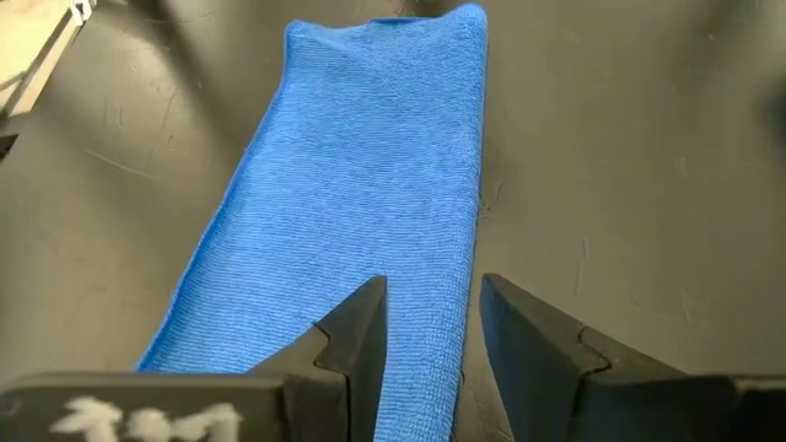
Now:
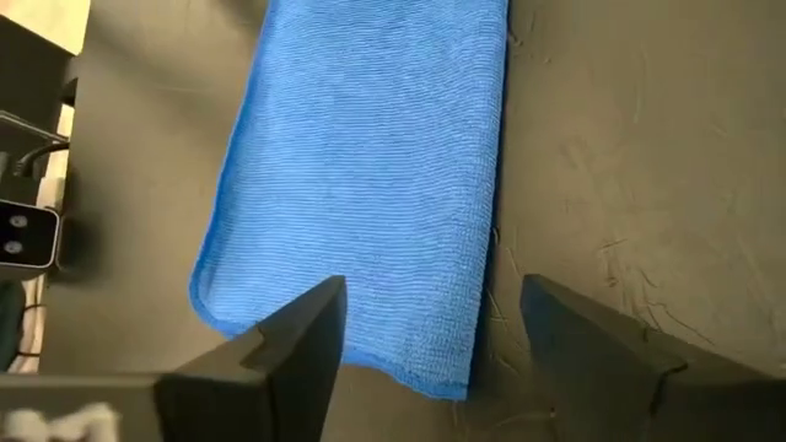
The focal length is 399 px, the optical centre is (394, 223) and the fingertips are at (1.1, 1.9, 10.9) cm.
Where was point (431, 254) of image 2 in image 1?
[407, 393]
